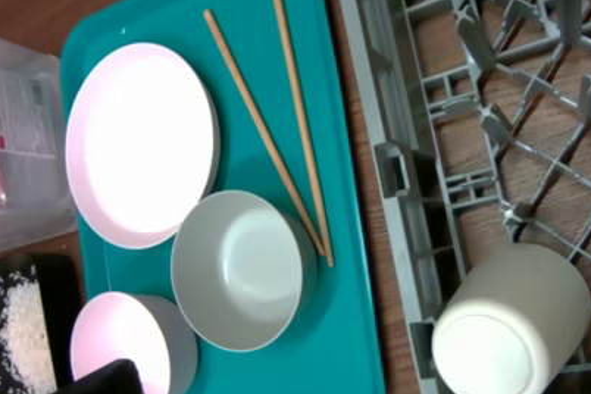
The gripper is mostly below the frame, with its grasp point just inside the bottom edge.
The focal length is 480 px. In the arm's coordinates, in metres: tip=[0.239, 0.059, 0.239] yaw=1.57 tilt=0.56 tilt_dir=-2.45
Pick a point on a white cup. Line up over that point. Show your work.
White cup: pixel (512, 328)
Where the gripper would land: (482, 283)
Error right in the image ≈ 0.015 m
Error up in the image ≈ -0.017 m
Image right, in the arm's axes = (cos(yaw), sin(yaw)) = (cos(1.57), sin(1.57)) = (0.001, 1.000)
Image up, in the arm's axes = (-sin(yaw), cos(yaw)) = (-1.000, 0.001)
Move = error right * image right + error up * image up = 0.015 * (0.001, 1.000) + (-0.017) * (-1.000, 0.001) = (0.017, 0.015) m
New position = tip + move = (0.239, 0.059) + (0.017, 0.015) = (0.256, 0.074) m
Distance to move = sqrt(0.017^2 + 0.015^2) = 0.023 m
Lined up to begin with (within 0.02 m)? 0.023 >= 0.02, so no
